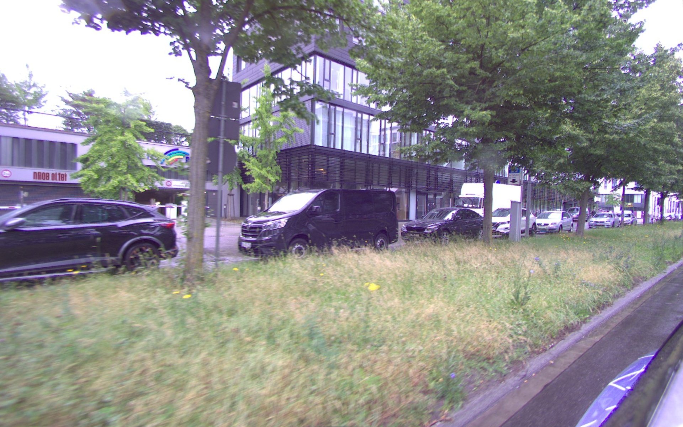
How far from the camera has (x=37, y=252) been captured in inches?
233

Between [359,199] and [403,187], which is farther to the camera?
[403,187]

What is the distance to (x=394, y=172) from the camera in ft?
89.8

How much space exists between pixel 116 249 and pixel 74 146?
22158mm

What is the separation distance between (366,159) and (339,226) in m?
17.7

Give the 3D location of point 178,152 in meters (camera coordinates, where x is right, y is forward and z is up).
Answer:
(-12.35, 27.55, 4.30)

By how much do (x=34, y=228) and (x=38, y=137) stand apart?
2193 centimetres

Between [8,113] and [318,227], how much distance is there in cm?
2863

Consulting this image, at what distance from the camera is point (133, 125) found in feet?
55.5

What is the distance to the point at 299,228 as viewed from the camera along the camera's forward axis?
8.74 metres

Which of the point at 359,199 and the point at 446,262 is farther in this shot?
the point at 359,199

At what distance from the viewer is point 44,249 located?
6039 millimetres

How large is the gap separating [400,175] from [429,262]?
2110cm

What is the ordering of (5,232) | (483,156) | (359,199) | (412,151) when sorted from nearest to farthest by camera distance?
1. (5,232)
2. (483,156)
3. (412,151)
4. (359,199)

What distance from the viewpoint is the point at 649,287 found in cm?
702

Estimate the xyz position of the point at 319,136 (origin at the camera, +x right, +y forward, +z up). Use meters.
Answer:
(-1.18, 23.99, 4.75)

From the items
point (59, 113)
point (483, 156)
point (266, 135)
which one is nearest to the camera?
point (483, 156)

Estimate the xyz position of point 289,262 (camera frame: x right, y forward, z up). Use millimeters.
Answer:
(-892, 6654, -959)

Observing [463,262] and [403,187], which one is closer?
[463,262]

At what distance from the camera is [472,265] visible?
278 inches

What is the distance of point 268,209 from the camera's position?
999cm

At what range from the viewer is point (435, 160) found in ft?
30.4

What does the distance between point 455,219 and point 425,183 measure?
60.8 ft
